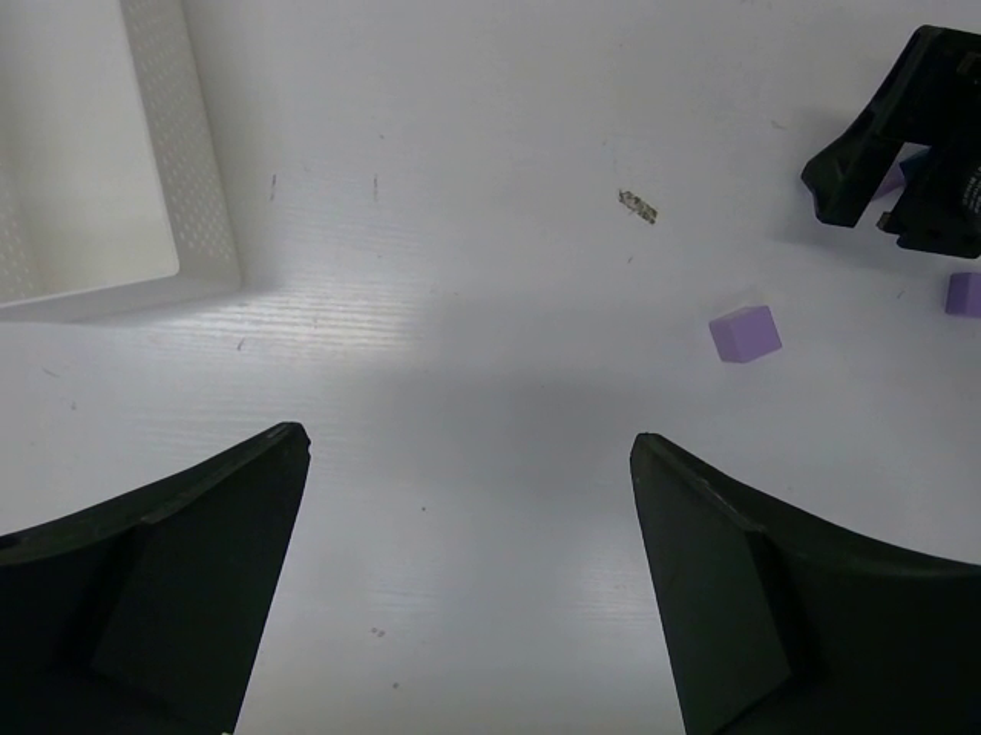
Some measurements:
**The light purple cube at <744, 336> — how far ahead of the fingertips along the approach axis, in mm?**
~184 millimeters

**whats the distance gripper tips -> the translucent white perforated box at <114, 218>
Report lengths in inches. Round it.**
~13 inches

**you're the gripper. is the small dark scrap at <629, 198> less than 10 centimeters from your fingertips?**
No

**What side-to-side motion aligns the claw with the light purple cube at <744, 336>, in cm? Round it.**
17 centimeters to the right

